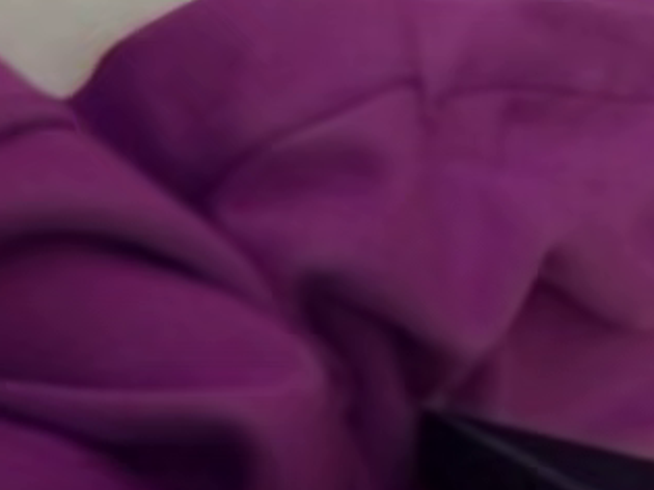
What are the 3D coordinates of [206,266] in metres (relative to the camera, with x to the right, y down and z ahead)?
(-0.016, 0.003, 0.096)

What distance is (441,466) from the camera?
9.8cm

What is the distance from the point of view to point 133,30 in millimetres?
127

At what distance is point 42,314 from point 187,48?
0.05 m

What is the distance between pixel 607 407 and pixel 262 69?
123 millimetres

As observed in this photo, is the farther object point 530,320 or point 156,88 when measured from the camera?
point 530,320

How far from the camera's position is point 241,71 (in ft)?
0.38

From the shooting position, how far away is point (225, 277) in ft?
0.32

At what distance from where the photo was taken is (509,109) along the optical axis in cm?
16.9

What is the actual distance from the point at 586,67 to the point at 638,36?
0.03m

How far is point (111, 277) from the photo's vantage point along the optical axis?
0.290ft

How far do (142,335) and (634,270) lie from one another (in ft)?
0.44

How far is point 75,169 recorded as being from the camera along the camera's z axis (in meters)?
0.09

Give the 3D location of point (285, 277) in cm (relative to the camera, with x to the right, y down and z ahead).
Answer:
(-0.6, 0.5, 10.4)

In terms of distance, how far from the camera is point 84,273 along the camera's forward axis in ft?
0.29

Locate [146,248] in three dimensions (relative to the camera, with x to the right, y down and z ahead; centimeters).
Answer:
(-2.4, 0.0, 9.2)

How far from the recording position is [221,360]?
0.289 ft

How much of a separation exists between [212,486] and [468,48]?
0.12 metres

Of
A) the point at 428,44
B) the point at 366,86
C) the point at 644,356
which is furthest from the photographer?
the point at 644,356

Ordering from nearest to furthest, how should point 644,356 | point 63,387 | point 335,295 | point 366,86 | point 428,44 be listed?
point 63,387, point 335,295, point 366,86, point 428,44, point 644,356

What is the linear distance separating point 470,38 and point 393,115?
0.05 meters

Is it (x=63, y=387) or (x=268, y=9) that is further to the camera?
(x=268, y=9)
